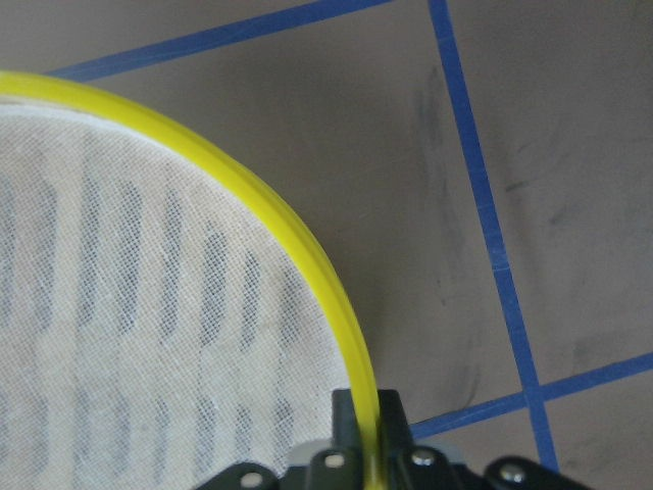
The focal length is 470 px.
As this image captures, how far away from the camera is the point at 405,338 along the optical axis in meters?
0.263

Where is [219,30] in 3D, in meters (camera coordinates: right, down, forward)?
(-0.059, -0.111, 0.246)

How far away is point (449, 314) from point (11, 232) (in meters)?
0.207

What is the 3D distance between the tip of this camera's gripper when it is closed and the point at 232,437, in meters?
0.046

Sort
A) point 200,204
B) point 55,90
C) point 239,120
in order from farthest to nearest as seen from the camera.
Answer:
1. point 239,120
2. point 200,204
3. point 55,90

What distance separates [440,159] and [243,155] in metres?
0.106

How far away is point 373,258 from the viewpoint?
259 millimetres

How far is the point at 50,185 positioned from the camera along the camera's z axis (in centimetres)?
15.1

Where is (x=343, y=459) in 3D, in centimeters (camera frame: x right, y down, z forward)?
(0.3, 5.2, 11.2)

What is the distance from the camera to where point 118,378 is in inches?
6.45

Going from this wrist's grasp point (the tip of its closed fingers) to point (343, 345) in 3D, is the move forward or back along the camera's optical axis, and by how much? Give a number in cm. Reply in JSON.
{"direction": "back", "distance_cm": 2.6}

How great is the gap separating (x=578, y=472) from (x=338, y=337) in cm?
22.7

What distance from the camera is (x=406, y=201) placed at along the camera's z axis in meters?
0.258

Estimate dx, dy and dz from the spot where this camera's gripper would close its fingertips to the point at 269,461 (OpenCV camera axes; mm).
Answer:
(-32, 15, 1)

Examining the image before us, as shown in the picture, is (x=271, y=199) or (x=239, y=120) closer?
(x=271, y=199)

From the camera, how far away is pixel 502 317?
26.5 centimetres

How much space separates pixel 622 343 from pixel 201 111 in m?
0.269

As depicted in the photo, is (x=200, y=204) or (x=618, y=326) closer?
(x=200, y=204)

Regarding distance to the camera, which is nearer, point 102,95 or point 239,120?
point 102,95

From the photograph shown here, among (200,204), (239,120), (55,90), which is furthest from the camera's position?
(239,120)

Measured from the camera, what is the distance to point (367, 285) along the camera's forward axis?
0.260m

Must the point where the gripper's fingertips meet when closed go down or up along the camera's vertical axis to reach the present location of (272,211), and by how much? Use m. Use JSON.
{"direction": "up", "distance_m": 0.068}

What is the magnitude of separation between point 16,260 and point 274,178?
129 mm

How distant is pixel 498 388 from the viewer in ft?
0.880

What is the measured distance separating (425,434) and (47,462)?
7.38 inches

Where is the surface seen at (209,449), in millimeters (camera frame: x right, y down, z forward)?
(-43, 72, 164)

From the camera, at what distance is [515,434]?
0.271 meters
